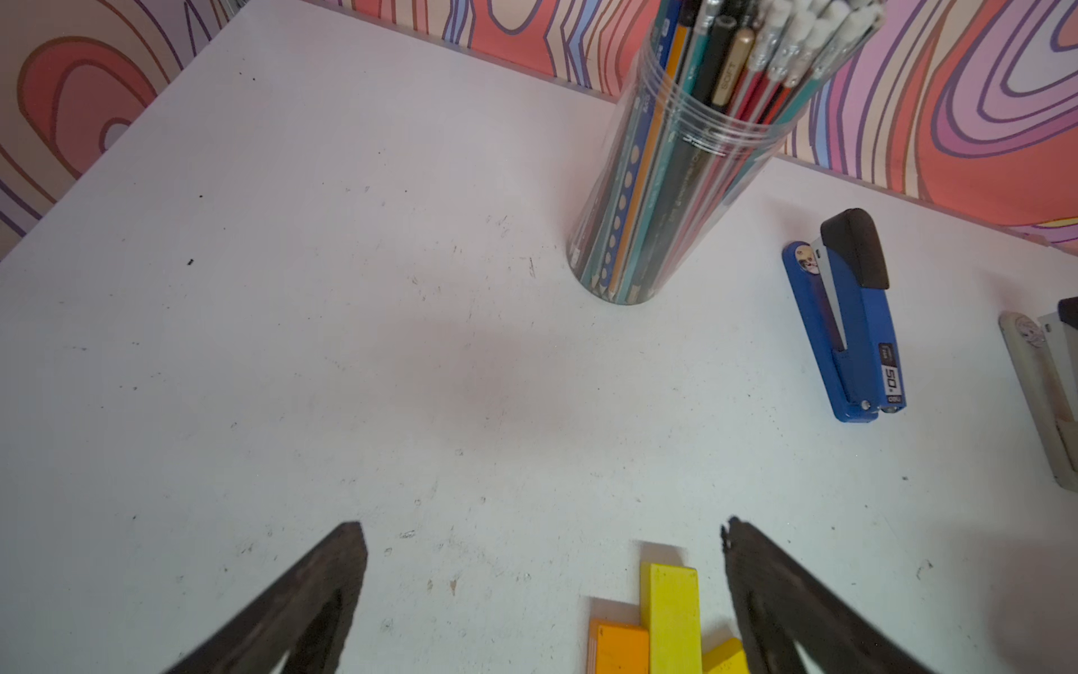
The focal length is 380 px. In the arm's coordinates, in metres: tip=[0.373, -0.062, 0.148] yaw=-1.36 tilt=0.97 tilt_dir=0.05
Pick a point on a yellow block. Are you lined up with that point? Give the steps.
Yellow block: pixel (670, 619)
Going straight down, the gripper lands at: (490, 543)
Error right in the image ≈ 0.097 m
Error up in the image ≈ -0.035 m
Image right, in the arm's axes = (cos(yaw), sin(yaw)) = (cos(-1.36), sin(-1.36)) = (0.209, -0.978)
Image up, in the arm's axes = (-sin(yaw), cos(yaw)) = (0.978, 0.209)
Move = error right · image right + error up · image up = 0.097 · (0.209, -0.978) + (-0.035) · (0.978, 0.209) = (-0.014, -0.102) m
Goal = tip + move = (0.373, -0.062) + (-0.014, -0.102) = (0.359, -0.164) m
Distance to move = √((-0.014)² + (-0.102)²) = 0.103 m
Lined up (within 0.02 m)? 0.103 ≥ 0.02, so no
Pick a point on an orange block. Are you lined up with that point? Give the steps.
Orange block: pixel (620, 647)
Going straight down, the gripper lands at: (490, 543)
Error right in the image ≈ 0.067 m
Error up in the image ≈ -0.045 m
Image right, in the arm's axes = (cos(yaw), sin(yaw)) = (cos(-1.36), sin(-1.36)) = (0.209, -0.978)
Image up, in the arm's axes = (-sin(yaw), cos(yaw)) = (0.978, 0.209)
Move = error right · image right + error up · image up = 0.067 · (0.209, -0.978) + (-0.045) · (0.978, 0.209) = (-0.030, -0.075) m
Goal = tip + move = (0.373, -0.062) + (-0.030, -0.075) = (0.343, -0.137) m
Distance to move = √((-0.030)² + (-0.075)²) = 0.081 m
Lined up (within 0.02 m)? 0.081 ≥ 0.02, so no
